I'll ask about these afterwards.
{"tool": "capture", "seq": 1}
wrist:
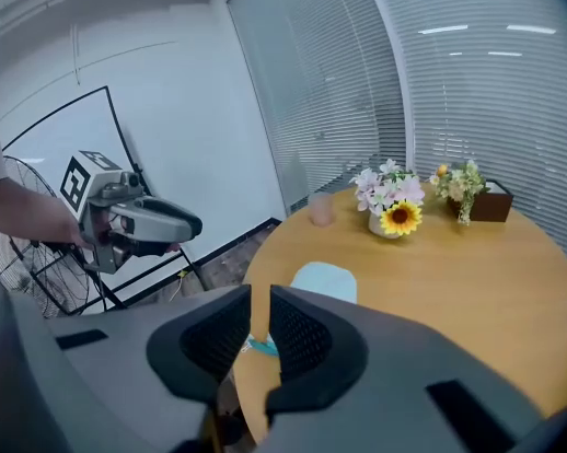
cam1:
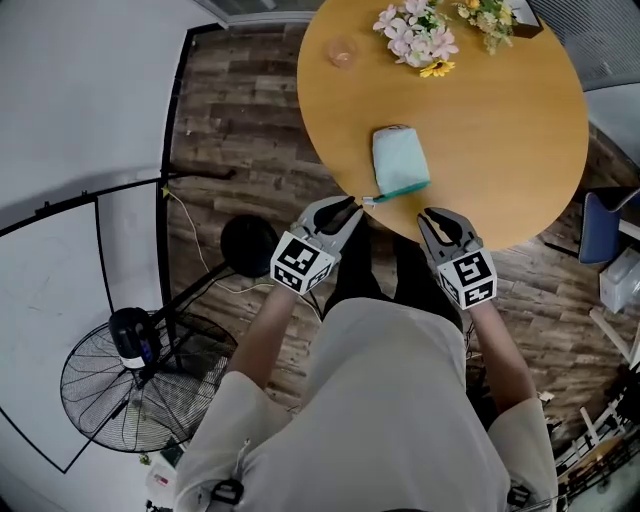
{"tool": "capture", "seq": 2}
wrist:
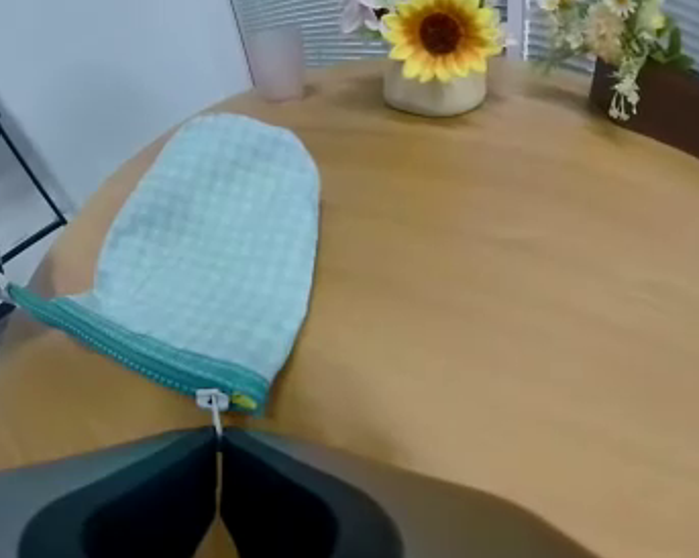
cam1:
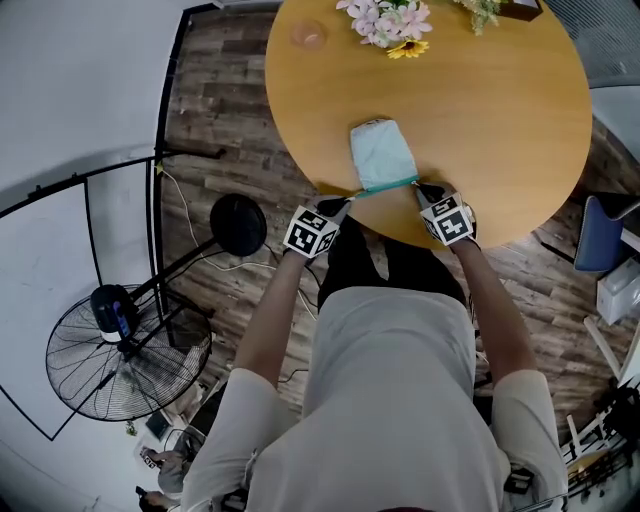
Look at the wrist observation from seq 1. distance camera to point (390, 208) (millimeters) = 352
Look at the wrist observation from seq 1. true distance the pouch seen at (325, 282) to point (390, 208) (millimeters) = 224
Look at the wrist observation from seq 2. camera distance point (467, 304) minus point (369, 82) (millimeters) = -283
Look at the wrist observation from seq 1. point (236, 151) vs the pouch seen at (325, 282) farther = point (236, 151)
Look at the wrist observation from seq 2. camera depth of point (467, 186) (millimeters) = 244
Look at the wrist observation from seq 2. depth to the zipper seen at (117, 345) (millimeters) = 128
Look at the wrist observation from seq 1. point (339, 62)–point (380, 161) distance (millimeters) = 581
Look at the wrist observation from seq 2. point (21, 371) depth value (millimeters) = 122
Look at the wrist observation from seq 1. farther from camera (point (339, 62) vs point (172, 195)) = point (172, 195)
